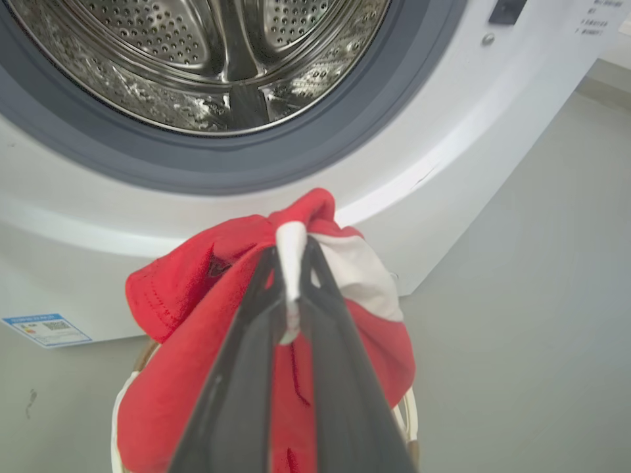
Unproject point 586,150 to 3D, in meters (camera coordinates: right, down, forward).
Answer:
(0.871, -0.276, 1.042)

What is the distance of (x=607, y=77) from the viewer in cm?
130.9

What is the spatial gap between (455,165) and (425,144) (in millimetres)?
38

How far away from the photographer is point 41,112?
21.5cm

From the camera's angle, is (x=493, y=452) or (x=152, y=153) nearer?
(x=152, y=153)

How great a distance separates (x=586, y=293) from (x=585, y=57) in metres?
0.62

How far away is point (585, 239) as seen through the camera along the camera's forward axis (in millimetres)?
789

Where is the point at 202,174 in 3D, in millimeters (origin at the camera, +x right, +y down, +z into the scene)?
(-105, -58, 295)

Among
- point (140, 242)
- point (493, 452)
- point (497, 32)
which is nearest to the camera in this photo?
point (497, 32)

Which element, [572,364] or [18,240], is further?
[572,364]

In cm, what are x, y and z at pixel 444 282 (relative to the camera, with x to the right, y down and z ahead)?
(25.7, 9.2, 66.4)

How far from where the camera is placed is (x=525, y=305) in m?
0.66

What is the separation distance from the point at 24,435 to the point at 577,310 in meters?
0.97

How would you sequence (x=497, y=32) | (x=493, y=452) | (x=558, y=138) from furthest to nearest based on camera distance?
(x=558, y=138) > (x=493, y=452) > (x=497, y=32)

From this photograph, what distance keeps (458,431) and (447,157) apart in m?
0.42

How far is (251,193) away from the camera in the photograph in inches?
12.73

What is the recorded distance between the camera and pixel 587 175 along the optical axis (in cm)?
96.0

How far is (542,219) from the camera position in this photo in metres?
0.81

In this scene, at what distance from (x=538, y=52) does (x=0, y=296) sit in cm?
57.6

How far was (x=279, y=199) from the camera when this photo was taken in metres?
0.34

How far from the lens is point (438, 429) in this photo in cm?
49.9

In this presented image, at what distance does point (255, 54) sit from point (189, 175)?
421 millimetres

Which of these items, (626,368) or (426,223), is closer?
(426,223)
